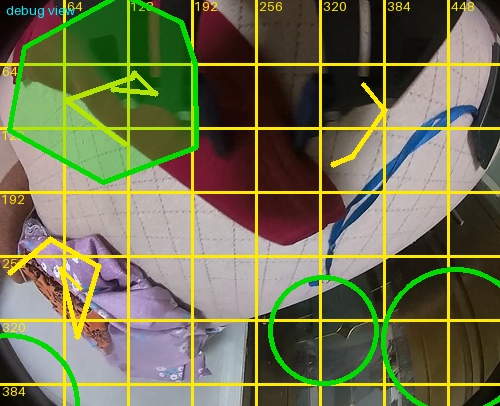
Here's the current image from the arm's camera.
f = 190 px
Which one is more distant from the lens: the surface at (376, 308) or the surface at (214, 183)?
surface at (376, 308)
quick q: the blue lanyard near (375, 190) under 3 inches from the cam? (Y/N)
N
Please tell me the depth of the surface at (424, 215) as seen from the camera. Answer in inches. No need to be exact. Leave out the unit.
6
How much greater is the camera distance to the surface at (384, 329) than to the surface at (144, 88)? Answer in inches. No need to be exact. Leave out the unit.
11
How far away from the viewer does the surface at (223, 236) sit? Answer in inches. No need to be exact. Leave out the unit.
7
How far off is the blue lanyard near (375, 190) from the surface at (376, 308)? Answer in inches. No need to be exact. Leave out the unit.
19
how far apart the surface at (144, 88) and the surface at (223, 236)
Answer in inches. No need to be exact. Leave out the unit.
6
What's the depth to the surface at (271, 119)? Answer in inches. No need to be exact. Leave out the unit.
4
